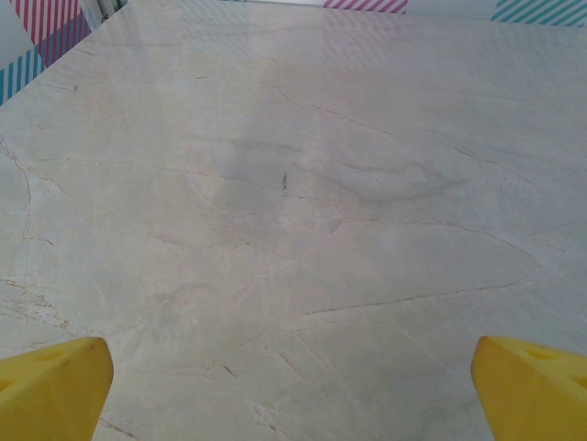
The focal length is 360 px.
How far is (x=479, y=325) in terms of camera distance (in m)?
0.156

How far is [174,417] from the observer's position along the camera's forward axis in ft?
0.442

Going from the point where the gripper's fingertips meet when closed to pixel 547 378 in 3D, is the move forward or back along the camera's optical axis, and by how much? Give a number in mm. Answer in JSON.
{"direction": "back", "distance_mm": 25}

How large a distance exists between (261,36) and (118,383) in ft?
1.010

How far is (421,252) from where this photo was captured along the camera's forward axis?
0.181 m

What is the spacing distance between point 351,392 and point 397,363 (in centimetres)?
2.3

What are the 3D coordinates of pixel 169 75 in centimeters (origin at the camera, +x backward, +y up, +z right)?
(-29.2, 11.9, -9.7)

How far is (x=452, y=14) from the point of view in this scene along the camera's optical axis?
0.371 metres

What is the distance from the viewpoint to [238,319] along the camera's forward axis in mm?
159

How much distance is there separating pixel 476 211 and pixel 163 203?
0.571 feet

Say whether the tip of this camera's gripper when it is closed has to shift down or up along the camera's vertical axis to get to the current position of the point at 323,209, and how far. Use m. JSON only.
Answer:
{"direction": "up", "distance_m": 0.042}

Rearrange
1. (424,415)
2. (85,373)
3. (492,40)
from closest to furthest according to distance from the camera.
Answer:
1. (85,373)
2. (424,415)
3. (492,40)

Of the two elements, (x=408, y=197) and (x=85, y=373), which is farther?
(x=408, y=197)

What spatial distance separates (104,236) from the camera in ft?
0.621

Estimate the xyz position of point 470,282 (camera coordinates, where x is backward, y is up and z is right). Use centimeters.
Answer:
(-17.0, -2.9, 8.6)

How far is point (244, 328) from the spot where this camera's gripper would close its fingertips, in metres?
0.068

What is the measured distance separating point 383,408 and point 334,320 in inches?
1.54

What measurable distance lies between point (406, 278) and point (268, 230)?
0.241 feet

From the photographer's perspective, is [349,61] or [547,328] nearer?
[547,328]

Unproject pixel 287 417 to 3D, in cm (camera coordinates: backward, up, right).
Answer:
(-13.4, -7.3, 0.0)

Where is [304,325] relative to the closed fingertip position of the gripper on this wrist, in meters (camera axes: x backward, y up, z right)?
(-0.064, -0.010, 0.007)

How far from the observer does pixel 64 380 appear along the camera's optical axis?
0.249 feet

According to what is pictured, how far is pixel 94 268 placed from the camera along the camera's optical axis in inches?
6.96

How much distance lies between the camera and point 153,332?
0.156m

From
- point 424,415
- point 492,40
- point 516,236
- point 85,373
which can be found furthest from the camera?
point 492,40

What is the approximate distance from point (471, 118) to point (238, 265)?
194mm

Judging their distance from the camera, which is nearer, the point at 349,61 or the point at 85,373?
the point at 85,373
